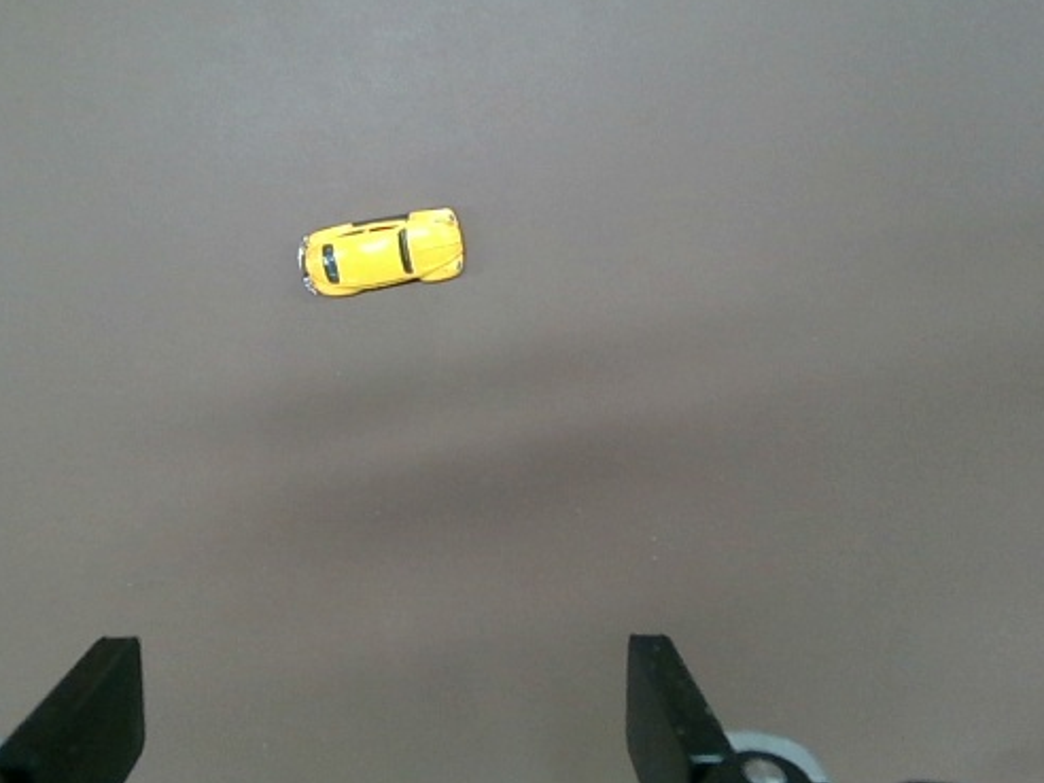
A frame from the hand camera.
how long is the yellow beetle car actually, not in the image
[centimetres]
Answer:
Around 10.8 centimeters long.
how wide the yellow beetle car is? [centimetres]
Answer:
About 4.3 centimeters across.
